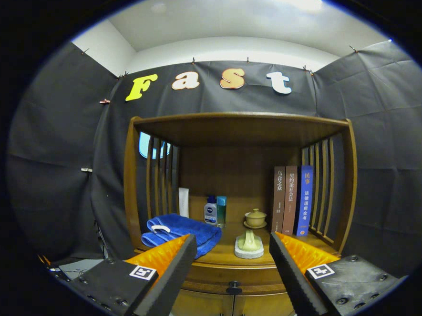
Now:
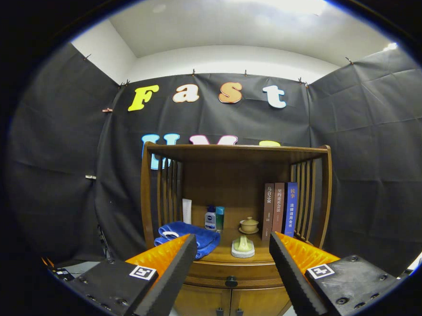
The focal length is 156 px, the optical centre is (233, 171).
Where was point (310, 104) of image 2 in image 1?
[316, 91]
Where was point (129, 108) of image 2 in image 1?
[126, 98]
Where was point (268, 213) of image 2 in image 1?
[278, 203]
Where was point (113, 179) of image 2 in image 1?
[110, 172]
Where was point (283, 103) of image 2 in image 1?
[289, 89]
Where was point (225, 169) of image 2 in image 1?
[227, 153]
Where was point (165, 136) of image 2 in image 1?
hidden
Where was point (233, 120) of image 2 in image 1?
[236, 105]
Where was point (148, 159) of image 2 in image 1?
[134, 138]
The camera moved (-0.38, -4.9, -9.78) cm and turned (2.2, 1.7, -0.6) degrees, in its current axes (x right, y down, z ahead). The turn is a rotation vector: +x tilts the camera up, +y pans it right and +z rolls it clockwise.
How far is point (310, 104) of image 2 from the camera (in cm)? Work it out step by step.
In image 1: (316, 91)
Lens distortion: too large to triangulate
Depth ≈ 128.1 cm
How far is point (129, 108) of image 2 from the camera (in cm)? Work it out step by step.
In image 1: (126, 98)
Lens distortion: too large to triangulate
Depth ≈ 109.6 cm
